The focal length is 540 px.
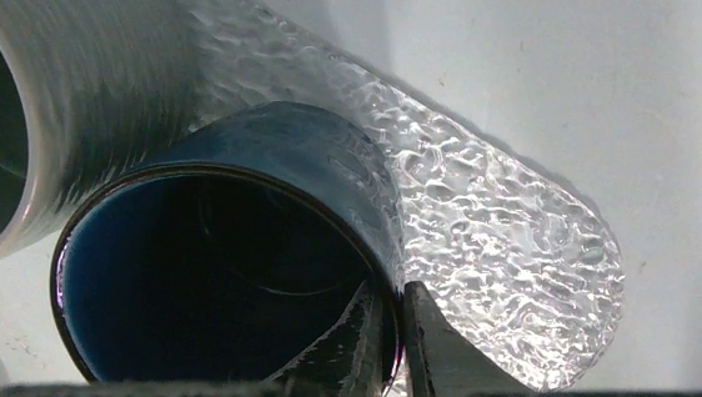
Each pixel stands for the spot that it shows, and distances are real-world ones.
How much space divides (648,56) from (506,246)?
0.087m

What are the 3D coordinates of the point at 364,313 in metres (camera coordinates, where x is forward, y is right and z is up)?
(0.114, 0.003, -0.025)

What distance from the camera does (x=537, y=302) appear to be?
0.725 feet

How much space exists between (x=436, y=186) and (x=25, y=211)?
0.134 meters

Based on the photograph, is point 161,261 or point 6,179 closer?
point 161,261

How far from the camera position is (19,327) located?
0.256 metres

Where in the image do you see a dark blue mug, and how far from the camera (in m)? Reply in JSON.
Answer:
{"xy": [224, 266], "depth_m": 0.210}

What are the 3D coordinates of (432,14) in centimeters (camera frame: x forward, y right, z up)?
(18.8, 2.9, 6.3)

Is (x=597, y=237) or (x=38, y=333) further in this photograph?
(x=38, y=333)

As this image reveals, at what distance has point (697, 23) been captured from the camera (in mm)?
177

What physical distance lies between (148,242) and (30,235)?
0.036m

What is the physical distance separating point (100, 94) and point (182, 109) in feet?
0.175

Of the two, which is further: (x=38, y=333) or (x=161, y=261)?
(x=38, y=333)

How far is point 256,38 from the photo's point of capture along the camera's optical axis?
197 millimetres

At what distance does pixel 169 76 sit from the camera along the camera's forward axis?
0.181 meters

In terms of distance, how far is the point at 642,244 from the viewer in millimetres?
207

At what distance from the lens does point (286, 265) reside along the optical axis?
0.210 m

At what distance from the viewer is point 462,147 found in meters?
0.202

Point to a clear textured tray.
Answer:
[511, 241]
